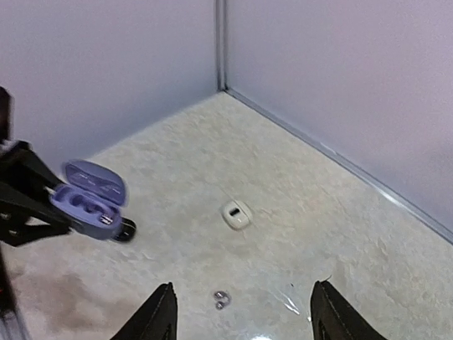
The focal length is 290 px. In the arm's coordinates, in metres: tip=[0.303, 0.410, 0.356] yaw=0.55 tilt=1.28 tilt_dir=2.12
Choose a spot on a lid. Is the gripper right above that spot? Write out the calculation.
Lid: at (91, 177)
Where the gripper would land: below the image
Offset right in the image ≈ -0.118 m
Offset up in the image ≈ 0.105 m
Image right, in the arm's axes = (cos(yaw), sin(yaw)) = (cos(0.55), sin(0.55)) = (0.853, 0.523)
Image up, in the arm's axes = (-sin(yaw), cos(yaw)) = (-0.523, 0.853)
Move = offset right × image right + offset up × image up = -0.118 × (0.853, 0.523) + 0.105 × (-0.523, 0.853) = (-0.156, 0.028) m
Target = tip + move = (0.303, 0.410) + (-0.156, 0.028) = (0.147, 0.438) m
Length of the move = √((-0.156)² + 0.028²) = 0.158 m
Lined up (within 0.02 m)? 0.158 ≥ 0.02, so no
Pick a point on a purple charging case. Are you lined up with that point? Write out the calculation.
Purple charging case: at (91, 199)
Where the gripper would land: below the image
Offset right in the image ≈ -0.116 m
Offset up in the image ≈ 0.091 m
Image right, in the arm's axes = (cos(yaw), sin(yaw)) = (cos(0.55), sin(0.55)) = (0.853, 0.523)
Image up, in the arm's axes = (-sin(yaw), cos(yaw)) = (-0.523, 0.853)
Move = offset right × image right + offset up × image up = -0.116 × (0.853, 0.523) + 0.091 × (-0.523, 0.853) = (-0.147, 0.017) m
Target = tip + move = (0.303, 0.410) + (-0.147, 0.017) = (0.156, 0.427) m
Length of the move = √((-0.147)² + 0.017²) = 0.148 m
Lined up (within 0.02 m)? 0.148 ≥ 0.02, so no
